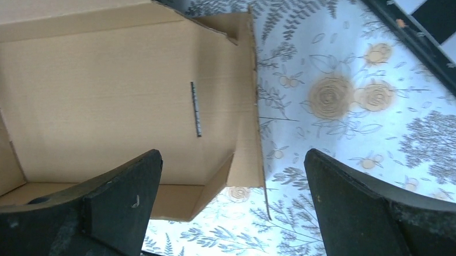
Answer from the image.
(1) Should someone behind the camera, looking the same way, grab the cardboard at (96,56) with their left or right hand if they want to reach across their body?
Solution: right
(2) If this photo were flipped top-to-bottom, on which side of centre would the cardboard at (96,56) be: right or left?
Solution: left
